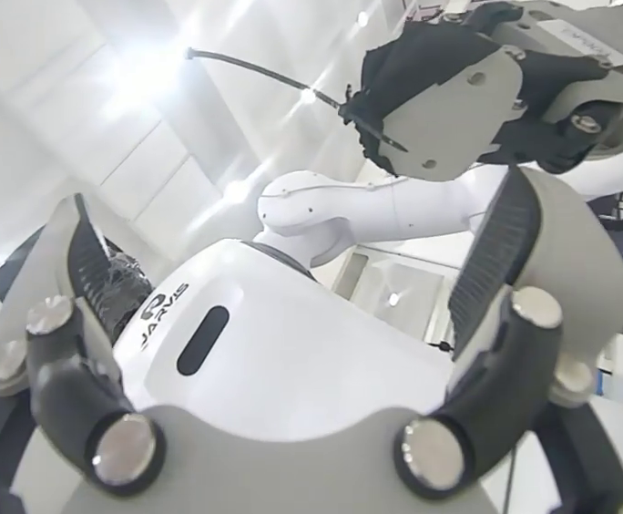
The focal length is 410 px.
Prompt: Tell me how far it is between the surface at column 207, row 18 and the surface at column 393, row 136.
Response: About 556.6 centimeters.

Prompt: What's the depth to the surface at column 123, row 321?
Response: Looks like 58.1 centimeters.

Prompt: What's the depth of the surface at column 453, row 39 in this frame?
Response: I'd say 12.2 centimeters.

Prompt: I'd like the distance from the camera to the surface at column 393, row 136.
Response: Roughly 14.3 centimeters.

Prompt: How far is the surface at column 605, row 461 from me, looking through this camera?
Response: The depth is 7.8 centimeters.

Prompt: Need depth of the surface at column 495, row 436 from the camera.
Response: About 7.1 centimeters from the camera.

